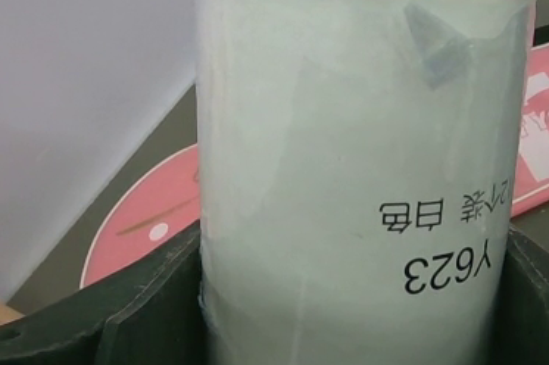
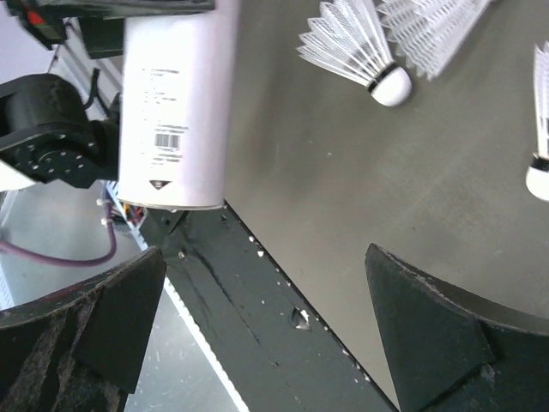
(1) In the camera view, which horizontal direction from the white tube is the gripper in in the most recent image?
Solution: Right.
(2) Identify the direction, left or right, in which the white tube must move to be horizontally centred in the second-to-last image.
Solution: Left.
